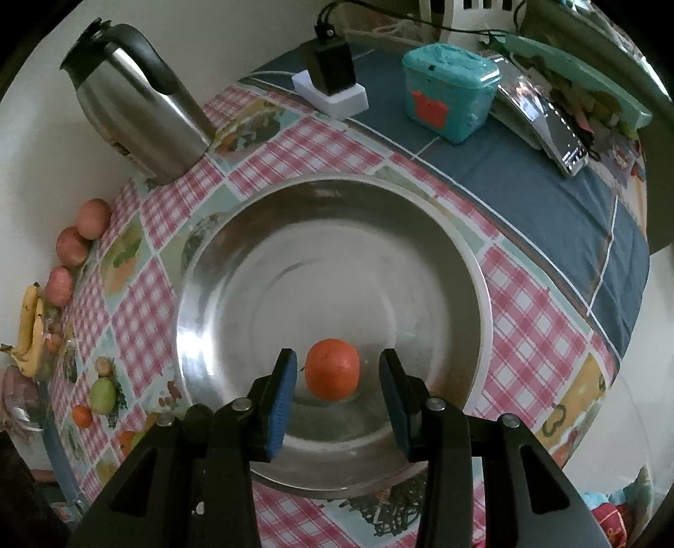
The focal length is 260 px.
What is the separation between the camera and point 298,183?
0.624ft

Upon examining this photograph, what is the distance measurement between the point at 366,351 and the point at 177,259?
21.5cm

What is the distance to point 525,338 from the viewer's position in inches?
5.97

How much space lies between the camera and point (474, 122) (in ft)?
0.607

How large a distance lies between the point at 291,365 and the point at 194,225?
21.7cm

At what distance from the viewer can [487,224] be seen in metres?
0.182

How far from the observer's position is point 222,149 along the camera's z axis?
0.900ft

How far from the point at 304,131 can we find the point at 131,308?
29.2 centimetres

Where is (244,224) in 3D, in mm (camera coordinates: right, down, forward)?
(-77, -55, 201)

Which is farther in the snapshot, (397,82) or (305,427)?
(397,82)

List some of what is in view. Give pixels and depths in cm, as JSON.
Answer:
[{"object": "round tangerine", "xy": [333, 369], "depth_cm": 14.2}]

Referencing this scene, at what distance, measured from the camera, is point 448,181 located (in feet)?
0.657

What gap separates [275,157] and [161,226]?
163 mm

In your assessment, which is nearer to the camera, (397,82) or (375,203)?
(375,203)

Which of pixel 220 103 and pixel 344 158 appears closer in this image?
pixel 344 158

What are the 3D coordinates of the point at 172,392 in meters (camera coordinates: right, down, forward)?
(-0.159, 0.099, 0.200)

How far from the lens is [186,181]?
27.3cm

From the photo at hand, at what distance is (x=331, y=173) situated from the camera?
18.6cm
